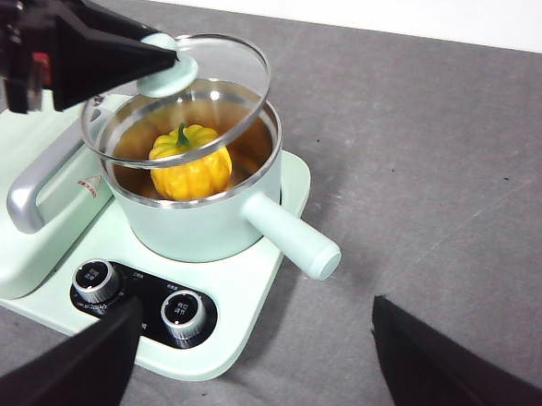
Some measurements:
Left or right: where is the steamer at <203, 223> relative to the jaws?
That's left.
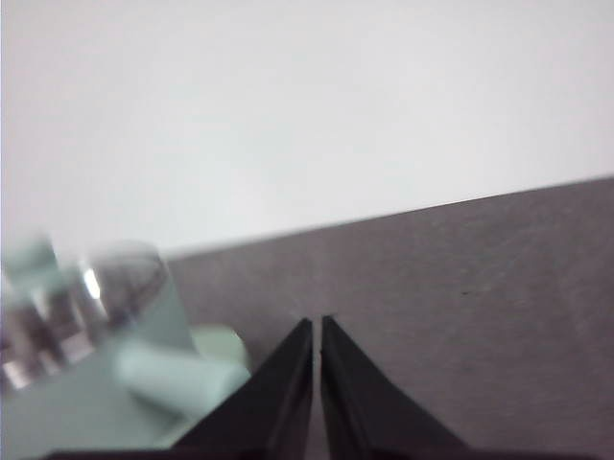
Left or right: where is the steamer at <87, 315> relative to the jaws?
That's left.
